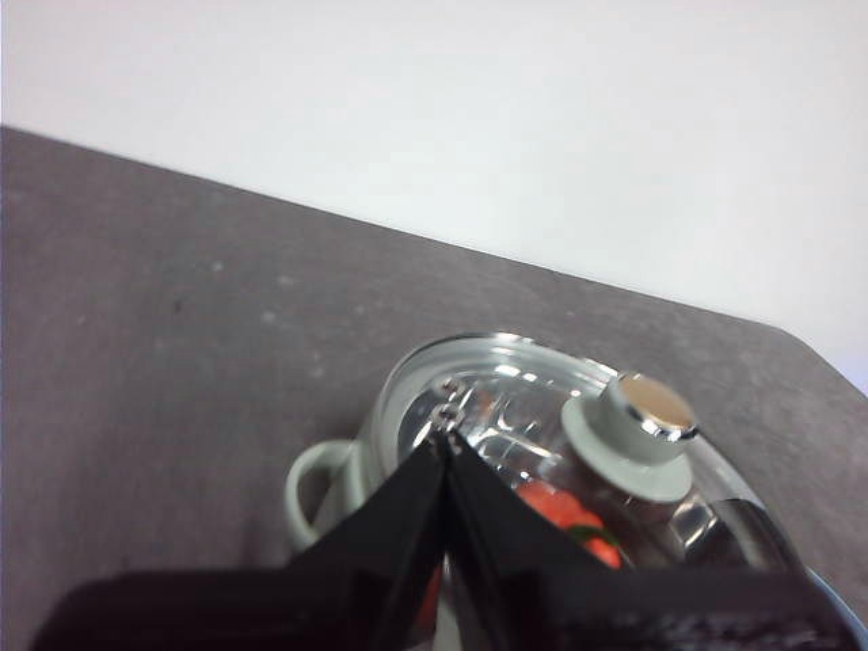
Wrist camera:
Ignoring left-right and up-down, how far ahead of the fingers along the gripper's pointing direction is the knob at pixel (634, 434)? (Unit: inches) Digits only.
5.1
Quick one: lateral offset from the jaws to the knob at pixel (634, 434)? (Unit: inches) Digits only. Count left as positive.
-3.4
Do the fingers need to come up or go down in the wrist cam's view to aim at the orange-red pumpkin at pixel (570, 516)?
down
Relative to the gripper, is the lid at pixel (543, 408) on the left?
nope
how much do we shift the wrist sideways to center the fingers on the orange-red pumpkin at pixel (570, 516)
(Unit: inches) Digits only. Positive means left.
-2.6
How far ahead of your fingertips is the lid at pixel (543, 408), counting only the way the gripper faces? (Unit: inches) Digits only.
10.0
